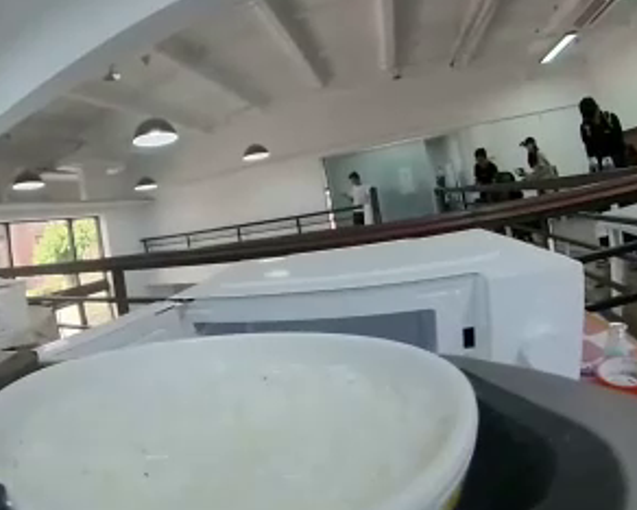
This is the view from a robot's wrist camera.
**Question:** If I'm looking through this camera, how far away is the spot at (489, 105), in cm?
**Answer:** The spot at (489, 105) sits about 542.9 cm away.

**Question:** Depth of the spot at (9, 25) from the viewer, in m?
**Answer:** 1.361 m.

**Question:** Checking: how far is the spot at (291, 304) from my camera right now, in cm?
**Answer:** Depth: 36.7 cm.

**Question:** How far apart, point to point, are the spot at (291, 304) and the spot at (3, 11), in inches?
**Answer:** approx 126.2 in

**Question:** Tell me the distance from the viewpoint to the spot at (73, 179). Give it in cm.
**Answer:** 444.4 cm.

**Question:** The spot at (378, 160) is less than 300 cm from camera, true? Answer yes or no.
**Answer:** No.

